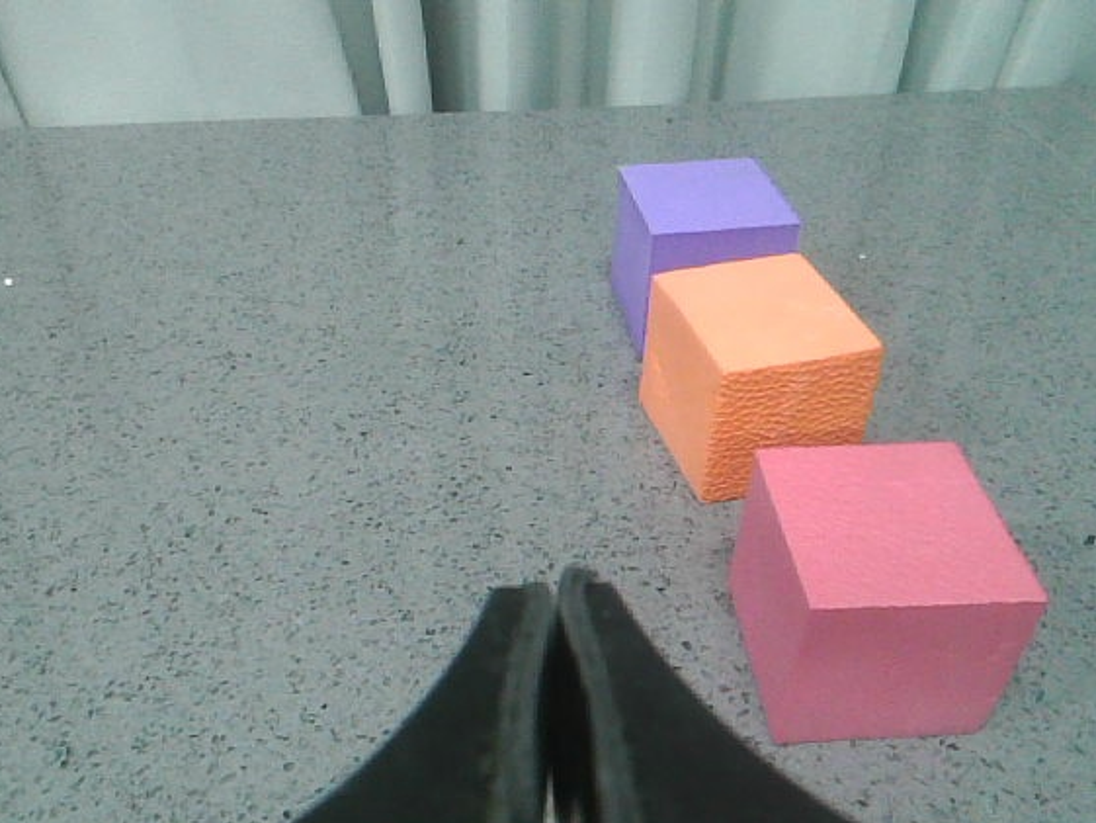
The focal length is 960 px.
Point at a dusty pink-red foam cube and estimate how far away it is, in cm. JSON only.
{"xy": [889, 597], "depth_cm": 23.4}
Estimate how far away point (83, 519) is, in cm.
33.3
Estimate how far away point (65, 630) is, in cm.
29.6
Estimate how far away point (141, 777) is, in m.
0.259
